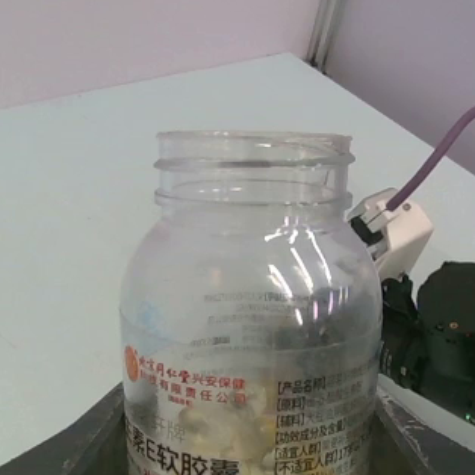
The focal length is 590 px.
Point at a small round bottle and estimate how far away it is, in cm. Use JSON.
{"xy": [251, 300], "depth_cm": 9.7}
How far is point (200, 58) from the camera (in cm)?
86.8
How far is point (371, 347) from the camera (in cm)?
11.1
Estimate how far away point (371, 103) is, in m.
1.01
